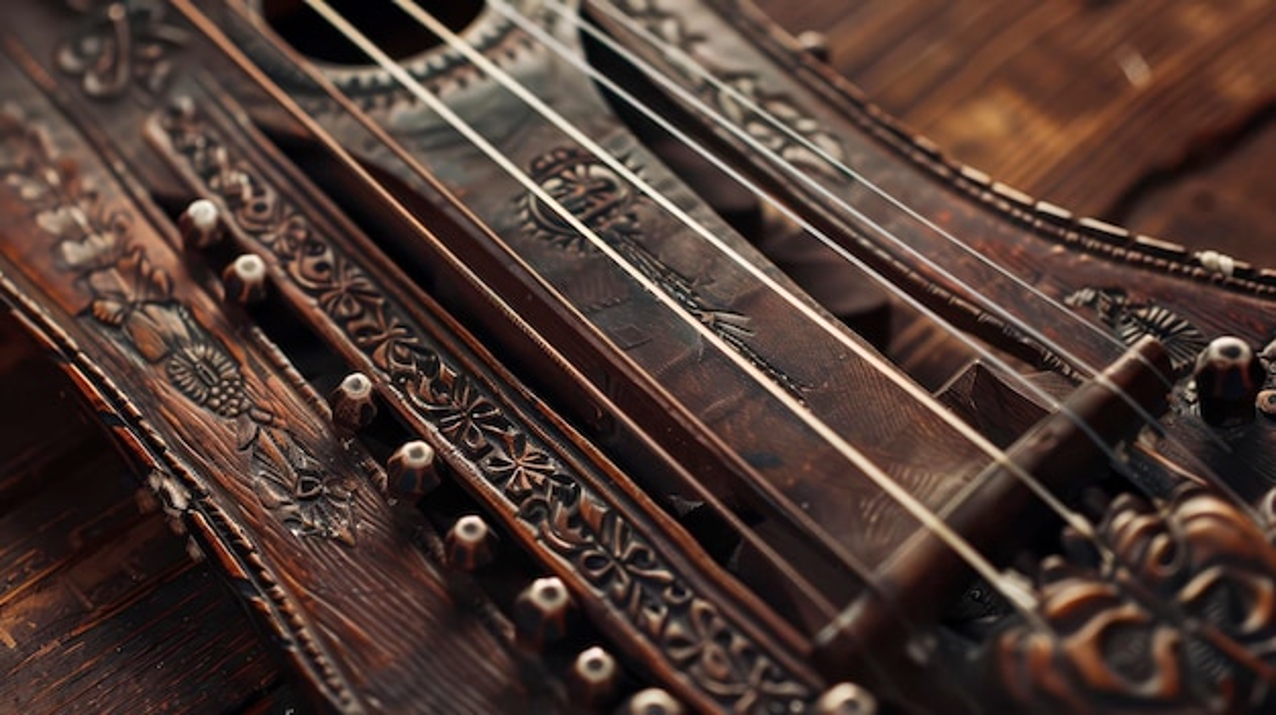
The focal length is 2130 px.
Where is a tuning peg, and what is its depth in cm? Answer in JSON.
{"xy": [1228, 381], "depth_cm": 37.9}
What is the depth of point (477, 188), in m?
0.429
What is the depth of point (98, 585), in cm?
41.6
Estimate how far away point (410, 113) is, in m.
0.446
